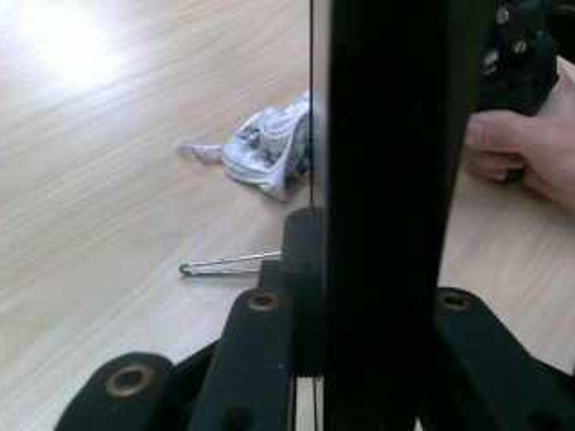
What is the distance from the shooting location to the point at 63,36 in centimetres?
31.4

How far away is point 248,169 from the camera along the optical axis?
10.33 inches

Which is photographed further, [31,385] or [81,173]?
[81,173]

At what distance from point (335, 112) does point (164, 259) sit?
198 millimetres

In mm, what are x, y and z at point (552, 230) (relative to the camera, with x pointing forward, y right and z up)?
(276, 193, -11)

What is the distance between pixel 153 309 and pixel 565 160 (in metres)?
0.25

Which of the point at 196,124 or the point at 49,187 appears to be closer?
the point at 49,187

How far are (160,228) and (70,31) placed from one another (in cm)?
20.3

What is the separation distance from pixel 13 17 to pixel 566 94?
15.98 inches

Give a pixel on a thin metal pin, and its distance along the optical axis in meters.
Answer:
(185,270), 0.224 meters

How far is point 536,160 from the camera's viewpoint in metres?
0.23

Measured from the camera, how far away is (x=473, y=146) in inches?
8.75

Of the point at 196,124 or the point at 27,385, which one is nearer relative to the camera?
the point at 27,385

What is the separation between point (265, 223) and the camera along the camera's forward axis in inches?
9.77

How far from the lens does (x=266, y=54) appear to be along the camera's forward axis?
1.112 ft

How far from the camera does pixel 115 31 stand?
327 millimetres

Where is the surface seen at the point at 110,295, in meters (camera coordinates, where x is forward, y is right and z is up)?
(0.211, -0.094, -0.043)

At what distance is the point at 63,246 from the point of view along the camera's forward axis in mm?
222
